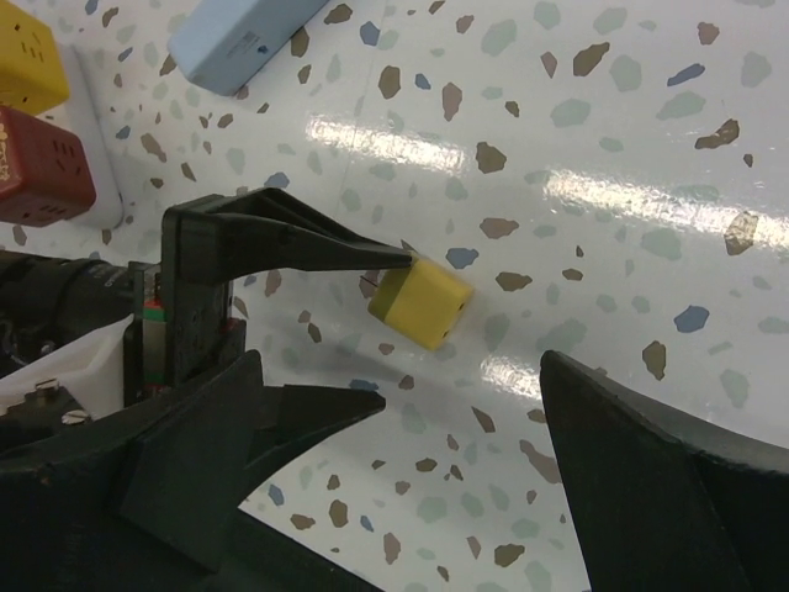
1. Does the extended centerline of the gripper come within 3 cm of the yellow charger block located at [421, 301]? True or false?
false
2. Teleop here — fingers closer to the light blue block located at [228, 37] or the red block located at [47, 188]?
the light blue block
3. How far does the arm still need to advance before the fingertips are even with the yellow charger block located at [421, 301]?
8.6 cm
